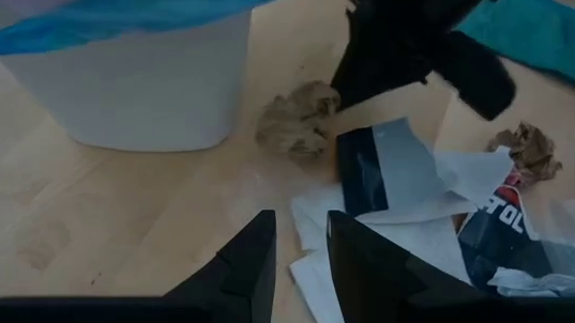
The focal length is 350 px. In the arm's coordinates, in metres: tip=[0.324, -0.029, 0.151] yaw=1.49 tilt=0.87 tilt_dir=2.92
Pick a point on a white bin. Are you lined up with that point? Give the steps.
White bin: pixel (138, 90)
Where the gripper would land, going straight down: (254, 300)
Offset right in the picture ≈ -0.079 m
Offset up in the picture ≈ 0.102 m
Picture right, in the arm's axes = (cos(yaw), sin(yaw)) = (cos(1.49), sin(1.49)) = (0.081, 0.997)
Picture up, in the arm's axes = (-sin(yaw), cos(yaw)) = (-0.997, 0.081)
Move = offset right * picture right + offset up * picture up = -0.079 * (0.081, 0.997) + 0.102 * (-0.997, 0.081) = (-0.108, -0.071) m
New position = tip + move = (0.324, -0.029) + (-0.108, -0.071) = (0.216, -0.100) m
Length of the move = sqrt((-0.108)^2 + (-0.071)^2) = 0.129 m
Lined up (within 0.02 m)? 0.129 >= 0.02, so no
